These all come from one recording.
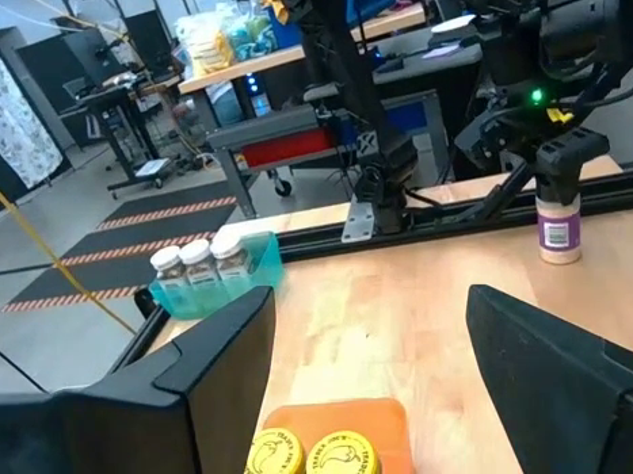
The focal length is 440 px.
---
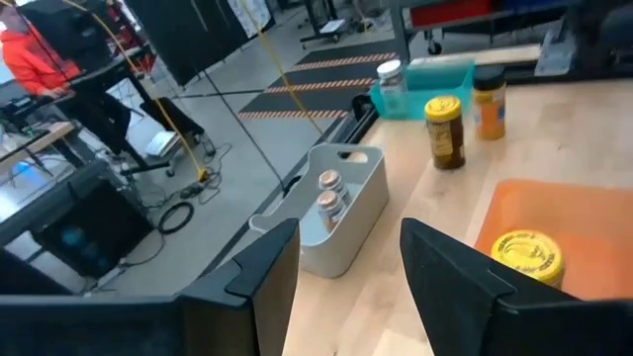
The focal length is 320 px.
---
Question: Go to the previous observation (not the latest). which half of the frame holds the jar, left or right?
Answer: Left.

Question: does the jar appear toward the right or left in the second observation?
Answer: Right.

